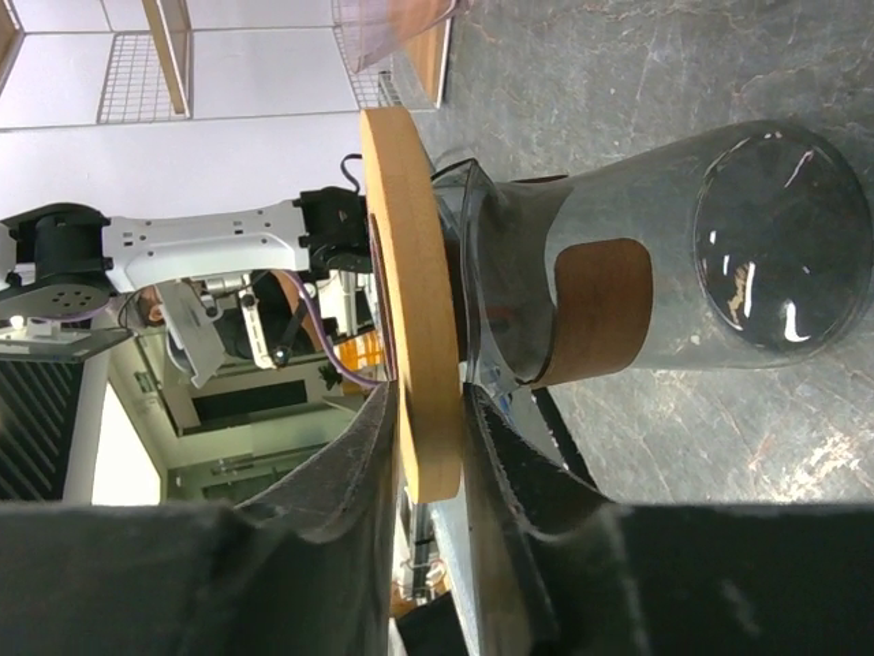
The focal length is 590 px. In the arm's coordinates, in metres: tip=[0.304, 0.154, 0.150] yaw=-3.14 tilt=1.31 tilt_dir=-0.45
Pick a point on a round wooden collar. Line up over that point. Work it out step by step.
Round wooden collar: at (399, 187)
Where the gripper would land: (864, 324)
Gap right in the picture ≈ -0.005 m
Gap up in the picture ≈ 0.053 m
Picture right, in the arm's axes = (cos(yaw), sin(yaw)) = (cos(-3.14), sin(-3.14)) = (-1.000, -0.002)
Picture up, in the arm's axes = (-sin(yaw), cos(yaw)) = (0.002, -1.000)
Move = gap right × picture right + gap up × picture up = -0.005 × (-1.000, -0.002) + 0.053 × (0.002, -1.000) = (0.005, -0.053) m
Goal = tip + move = (0.304, 0.154) + (0.005, -0.053) = (0.309, 0.101) m
Length of the move = √(0.005² + (-0.053)²) = 0.053 m
Already lined up (within 0.02 m)? 0.053 ≥ 0.02, so no
